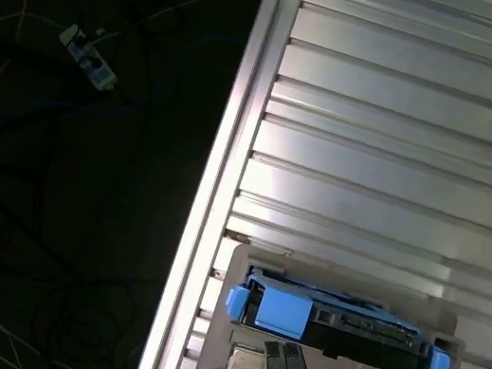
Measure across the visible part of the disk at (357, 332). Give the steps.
True size ≈ 11.8 cm
Edge pixels: (231, 290), (450, 364)
Size in the image = √((450 - 231)² + (364 - 290)²) = 231 px
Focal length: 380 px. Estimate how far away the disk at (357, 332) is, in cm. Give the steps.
Distance = focal length × true size / size in the image = 380 × 11.8 / 231 = 19.4 cm
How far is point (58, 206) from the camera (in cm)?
117.7
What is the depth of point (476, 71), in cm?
36.4
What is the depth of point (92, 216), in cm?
117.6
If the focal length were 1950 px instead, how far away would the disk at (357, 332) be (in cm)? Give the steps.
Distance = focal length × true size / size in the image = 1950 × 11.8 / 231 = 99.6 cm
